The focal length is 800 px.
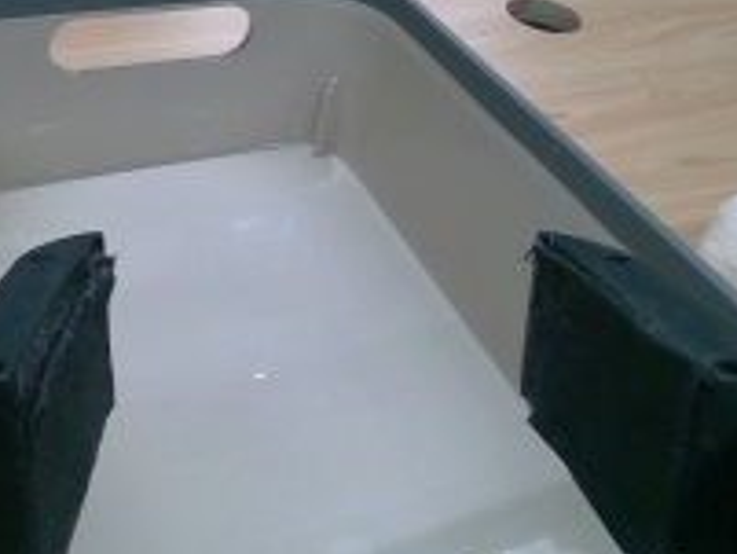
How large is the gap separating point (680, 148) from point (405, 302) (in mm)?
213

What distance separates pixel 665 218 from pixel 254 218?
0.20m

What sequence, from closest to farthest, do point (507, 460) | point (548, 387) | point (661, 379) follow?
point (661, 379), point (548, 387), point (507, 460)

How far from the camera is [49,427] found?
73mm

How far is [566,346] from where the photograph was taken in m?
0.10

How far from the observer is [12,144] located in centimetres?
30.2

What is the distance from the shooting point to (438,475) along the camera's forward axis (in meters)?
0.27

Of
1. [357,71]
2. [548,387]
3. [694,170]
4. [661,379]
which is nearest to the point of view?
[661,379]

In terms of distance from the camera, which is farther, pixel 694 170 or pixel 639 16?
pixel 639 16

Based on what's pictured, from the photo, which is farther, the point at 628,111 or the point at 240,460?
the point at 628,111

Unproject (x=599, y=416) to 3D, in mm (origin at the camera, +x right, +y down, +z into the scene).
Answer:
(24, 15, 91)

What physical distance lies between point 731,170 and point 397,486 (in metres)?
0.28

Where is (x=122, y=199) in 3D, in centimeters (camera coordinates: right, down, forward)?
(-10.4, -3.3, 32.6)

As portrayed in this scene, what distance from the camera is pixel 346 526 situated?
0.25m

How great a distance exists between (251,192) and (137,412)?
0.12 meters

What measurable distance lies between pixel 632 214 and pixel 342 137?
0.520ft

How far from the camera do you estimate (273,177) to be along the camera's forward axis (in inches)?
14.00

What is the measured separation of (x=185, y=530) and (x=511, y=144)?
0.536 feet

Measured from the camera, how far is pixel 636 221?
0.794 feet

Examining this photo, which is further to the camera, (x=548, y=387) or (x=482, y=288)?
(x=482, y=288)

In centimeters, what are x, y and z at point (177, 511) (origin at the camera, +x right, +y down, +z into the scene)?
(-5.8, 7.1, 23.7)

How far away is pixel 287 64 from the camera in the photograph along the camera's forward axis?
344 millimetres

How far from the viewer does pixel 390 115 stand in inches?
13.22
